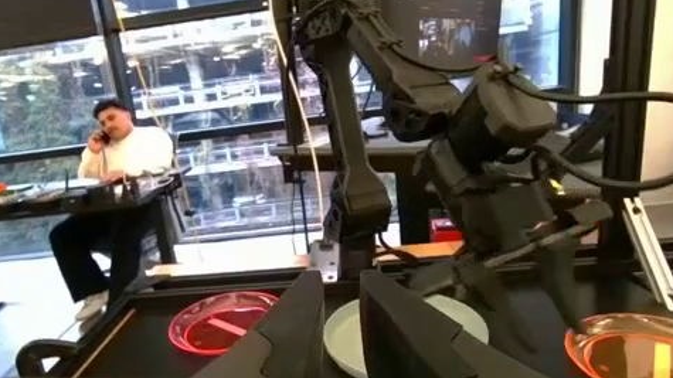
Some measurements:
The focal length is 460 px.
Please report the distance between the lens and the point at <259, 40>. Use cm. Approx. 325.2 centimeters.
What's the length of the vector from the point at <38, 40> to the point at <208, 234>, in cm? Approx. 181.8 centimeters.
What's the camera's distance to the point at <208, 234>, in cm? Approx. 351.6 centimeters.
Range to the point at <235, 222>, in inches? Approx. 138.0 inches.
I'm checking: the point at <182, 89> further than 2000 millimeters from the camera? Yes.
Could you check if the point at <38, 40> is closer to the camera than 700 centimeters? Yes.
